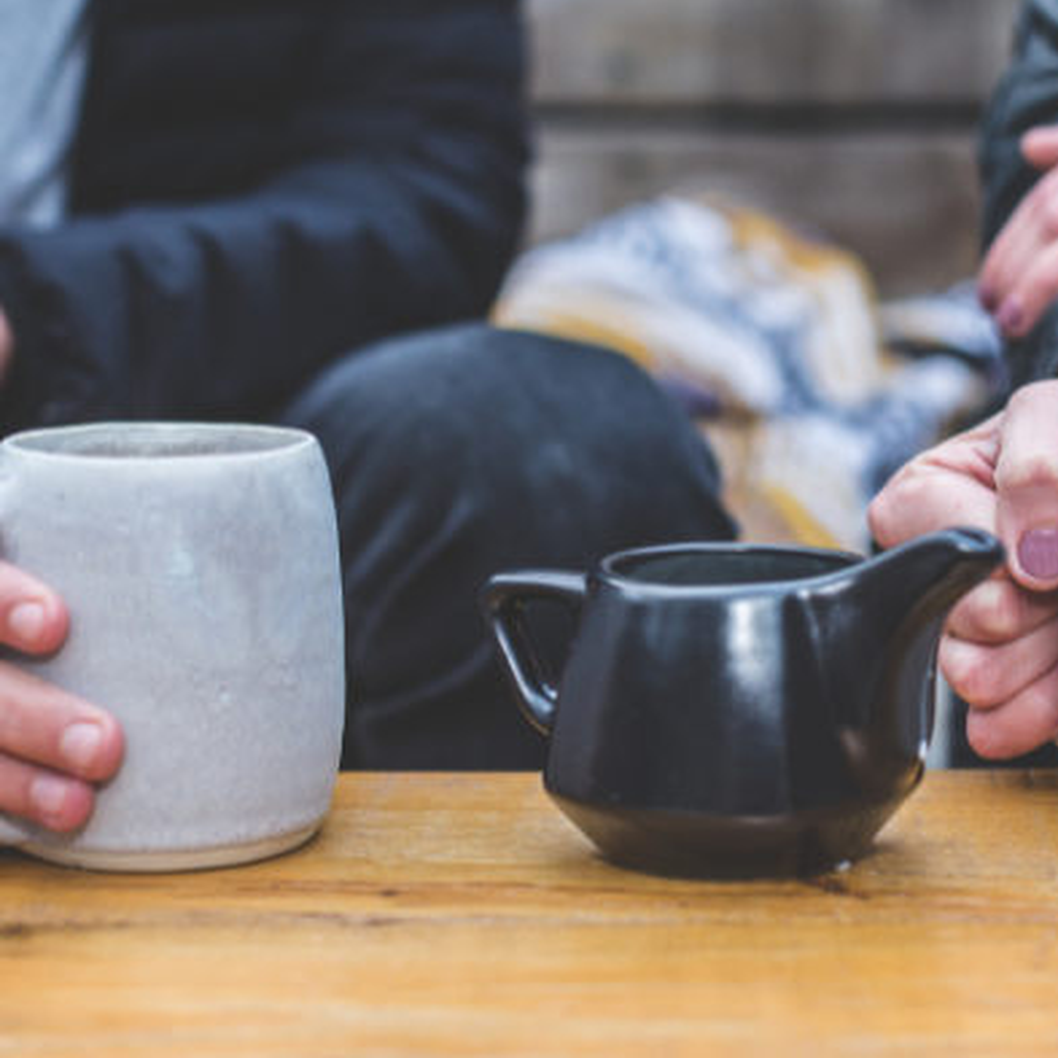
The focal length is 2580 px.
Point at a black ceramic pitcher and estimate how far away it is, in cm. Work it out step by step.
Location: (741, 698)
Opposite edges: (537, 725), (1000, 563)
Span in the image = sqrt((1000 - 537)^2 + (725 - 563)^2) = 491 px
True span: about 12.0 cm
Distance from the camera = focal length * true span / span in the image = 2580 * 12.0 / 491 = 63.1 cm
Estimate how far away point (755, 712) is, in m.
0.627
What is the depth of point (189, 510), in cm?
64.8
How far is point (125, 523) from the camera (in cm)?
64.8
